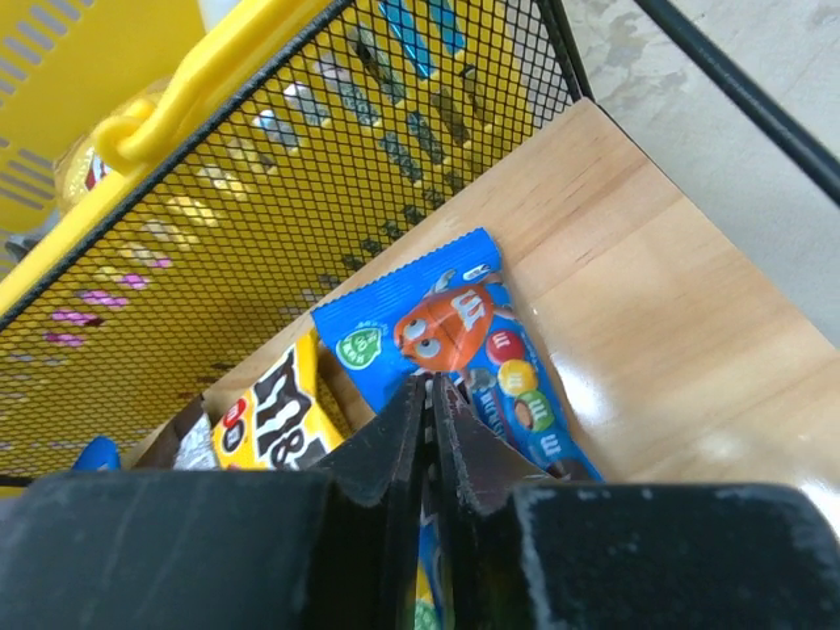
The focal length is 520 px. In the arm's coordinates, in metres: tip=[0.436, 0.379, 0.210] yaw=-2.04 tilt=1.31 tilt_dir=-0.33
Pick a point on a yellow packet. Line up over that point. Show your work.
Yellow packet: at (278, 427)
Where the gripper would land: (425, 385)
Gap right in the picture ~ -0.059 m
Gap up in the picture ~ -0.006 m
Picture right, in the arm's axes = (cos(yaw), sin(yaw)) = (cos(-2.04), sin(-2.04)) = (-0.452, -0.892)
Picture up, in the arm's axes = (-sin(yaw), cos(yaw)) = (0.892, -0.452)
Move = gap right * picture right + gap up * picture up = -0.059 * (-0.452, -0.892) + (-0.006) * (0.892, -0.452) = (0.021, 0.055) m
Target = tip + move = (0.436, 0.379) + (0.021, 0.055) = (0.457, 0.434) m
Length of the move = sqrt(0.021**2 + 0.055**2) = 0.059 m
Lined up before the move (within 0.02 m)? 0.059 >= 0.02, so no
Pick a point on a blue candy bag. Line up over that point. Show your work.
Blue candy bag: at (436, 315)
Where the gripper would land: (425, 385)
Gap right in the picture ~ 0.003 m
Gap up in the picture ~ 0.022 m
Picture right, in the arm's axes = (cos(yaw), sin(yaw)) = (cos(-2.04), sin(-2.04)) = (-0.452, -0.892)
Picture up, in the arm's axes = (-sin(yaw), cos(yaw)) = (0.892, -0.452)
Move = gap right * picture right + gap up * picture up = 0.003 * (-0.452, -0.892) + 0.022 * (0.892, -0.452) = (0.018, -0.013) m
Target = tip + move = (0.436, 0.379) + (0.018, -0.013) = (0.454, 0.366) m
Length of the move = sqrt(0.018**2 + (-0.013)**2) = 0.022 m
Lined up before the move (within 0.02 m)? 0.022 >= 0.02, so no
